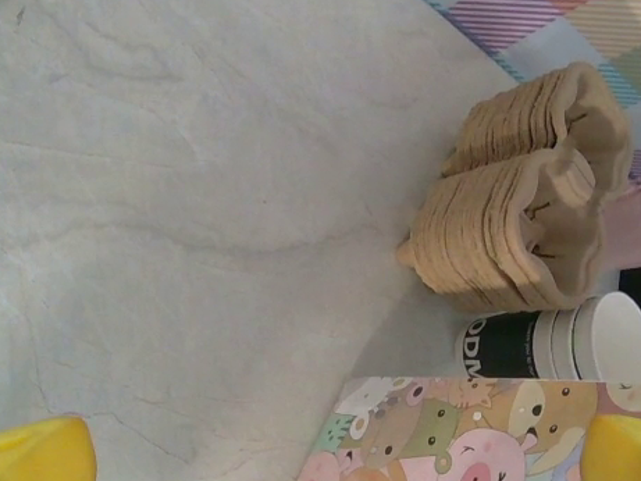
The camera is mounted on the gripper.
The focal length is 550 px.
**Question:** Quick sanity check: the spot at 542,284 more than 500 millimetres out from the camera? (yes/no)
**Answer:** No.

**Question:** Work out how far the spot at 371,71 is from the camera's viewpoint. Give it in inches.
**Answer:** About 20.1 inches from the camera.

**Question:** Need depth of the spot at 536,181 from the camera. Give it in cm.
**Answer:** Maybe 38.7 centimetres.

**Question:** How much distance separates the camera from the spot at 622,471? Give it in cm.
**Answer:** About 8.0 centimetres.

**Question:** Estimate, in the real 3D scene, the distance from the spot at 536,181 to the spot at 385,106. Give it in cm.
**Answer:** Around 17.7 centimetres, point to point.

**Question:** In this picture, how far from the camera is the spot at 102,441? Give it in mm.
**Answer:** The depth is 327 millimetres.

